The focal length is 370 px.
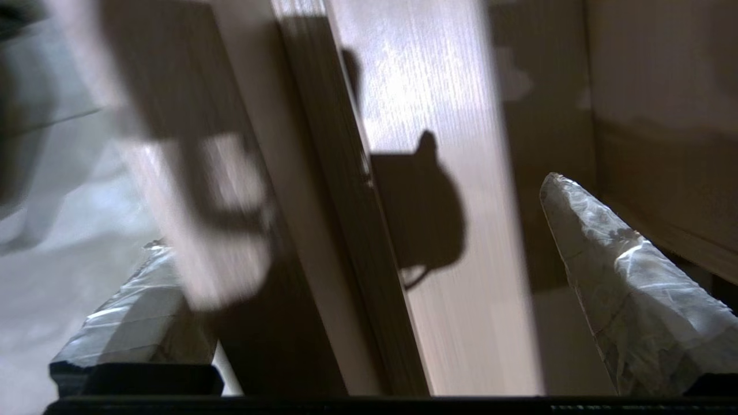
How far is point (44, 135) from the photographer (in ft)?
1.627

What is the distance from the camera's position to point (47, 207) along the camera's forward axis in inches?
20.65

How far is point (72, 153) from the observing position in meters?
0.507

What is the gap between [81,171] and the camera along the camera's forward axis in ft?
1.690

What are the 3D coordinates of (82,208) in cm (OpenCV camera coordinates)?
(-41.4, -0.2, 53.0)

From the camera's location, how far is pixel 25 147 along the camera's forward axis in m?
0.498

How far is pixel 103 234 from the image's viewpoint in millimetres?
545

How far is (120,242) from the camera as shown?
55.1 cm

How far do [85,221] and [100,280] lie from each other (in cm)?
9.6

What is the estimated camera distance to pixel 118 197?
531mm

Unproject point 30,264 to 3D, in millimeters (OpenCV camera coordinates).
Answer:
(-504, 81, 546)

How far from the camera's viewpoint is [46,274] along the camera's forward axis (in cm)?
55.3

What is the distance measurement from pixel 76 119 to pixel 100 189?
0.323ft

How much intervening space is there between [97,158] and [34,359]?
361 millimetres

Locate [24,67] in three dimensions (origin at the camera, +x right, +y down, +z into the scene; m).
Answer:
(-0.441, -0.181, 0.470)
